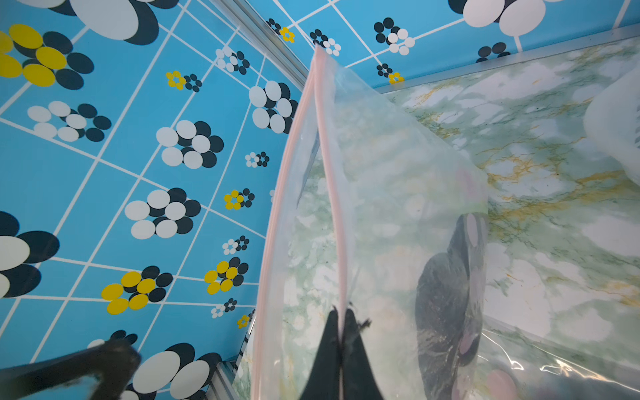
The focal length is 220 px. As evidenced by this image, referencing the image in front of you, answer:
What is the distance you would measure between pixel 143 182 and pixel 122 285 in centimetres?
18.0

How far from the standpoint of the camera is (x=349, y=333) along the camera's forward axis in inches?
3.03

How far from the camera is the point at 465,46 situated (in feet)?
1.353

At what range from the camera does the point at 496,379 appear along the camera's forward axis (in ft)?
0.822

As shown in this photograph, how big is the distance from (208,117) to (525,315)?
0.607 meters

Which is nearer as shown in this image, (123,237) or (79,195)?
(79,195)

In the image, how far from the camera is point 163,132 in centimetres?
42.5

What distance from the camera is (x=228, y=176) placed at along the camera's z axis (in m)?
0.524

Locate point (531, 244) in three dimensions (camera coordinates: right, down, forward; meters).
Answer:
(0.243, 0.056, 0.273)

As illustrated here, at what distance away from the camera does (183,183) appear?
45.9 centimetres

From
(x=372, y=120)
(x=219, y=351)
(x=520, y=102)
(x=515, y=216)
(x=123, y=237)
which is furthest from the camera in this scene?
(x=219, y=351)

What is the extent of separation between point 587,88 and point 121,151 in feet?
2.331

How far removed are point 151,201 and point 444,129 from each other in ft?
1.829

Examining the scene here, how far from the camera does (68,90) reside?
0.333m

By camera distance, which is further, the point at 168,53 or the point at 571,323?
the point at 168,53

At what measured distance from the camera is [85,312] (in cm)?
37.7

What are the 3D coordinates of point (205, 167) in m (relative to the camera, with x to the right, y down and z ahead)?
(-0.277, -0.058, 0.485)
